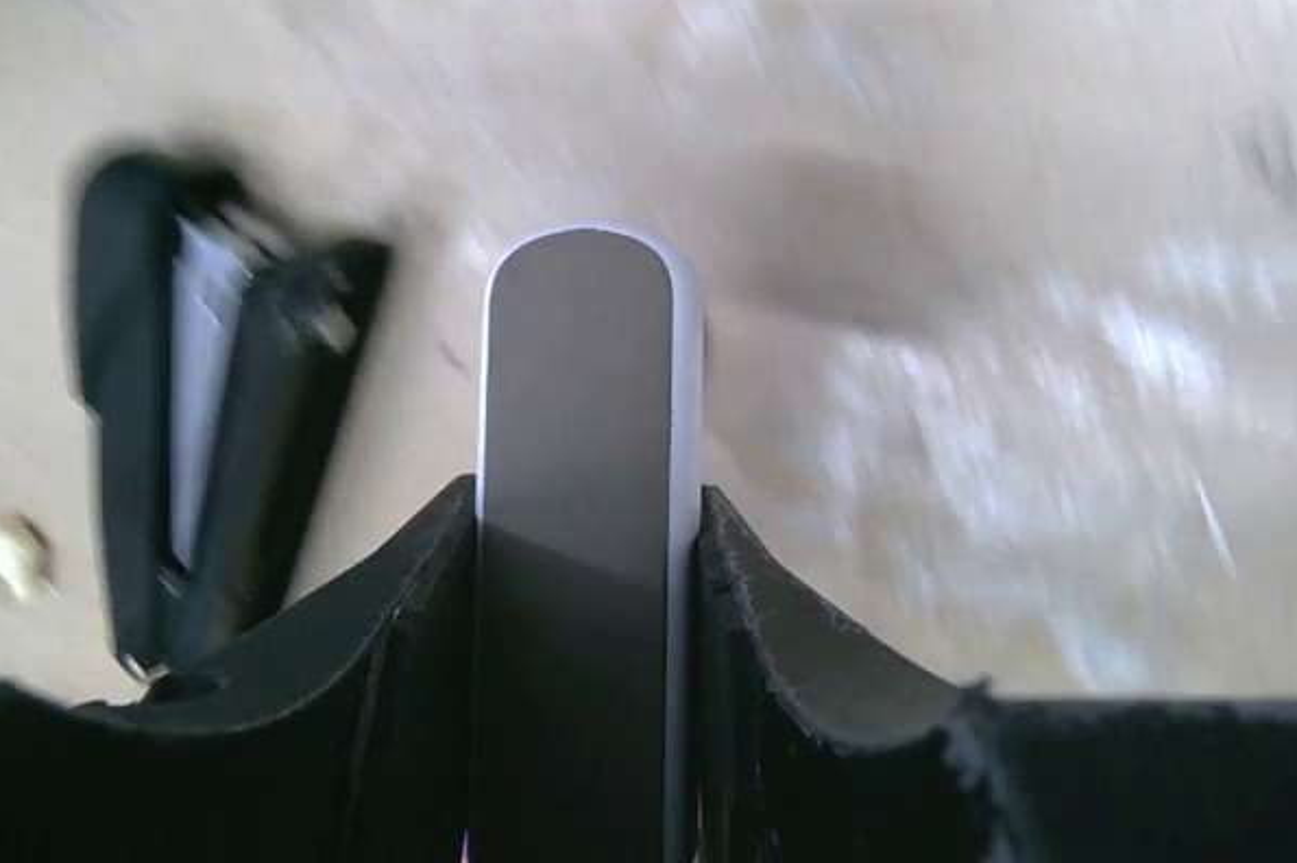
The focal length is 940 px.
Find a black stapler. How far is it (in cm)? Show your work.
Pixel: (214, 439)
Endpoints: (79, 391), (325, 472)
Apparent size = √((325 - 79)² + (472 - 391)²) = 259 px
Actual size ≈ 5.8 cm
Depth = focal length × actual size / apparent size = 940 × 5.8 / 259 = 21.1 cm
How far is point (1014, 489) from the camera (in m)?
0.184
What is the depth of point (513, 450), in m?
0.120
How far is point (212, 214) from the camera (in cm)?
19.6
